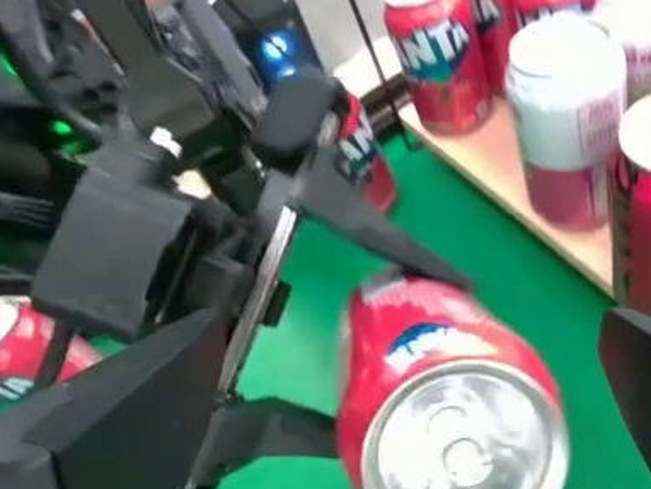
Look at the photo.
The left-right offset of the red cola can near (452, 431) with respect to the end effector is 1 cm to the right.
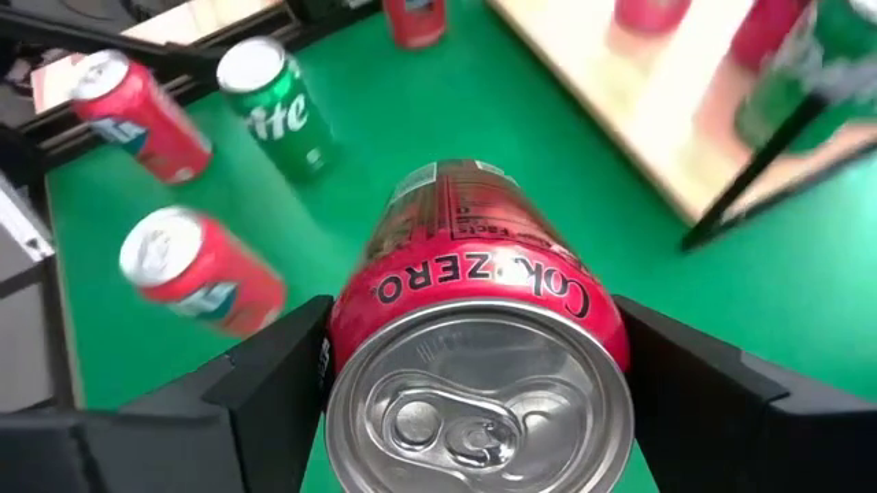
The left-right offset of the red canned beverage near (124, 103) with respect to the end effector is 27 cm to the left.
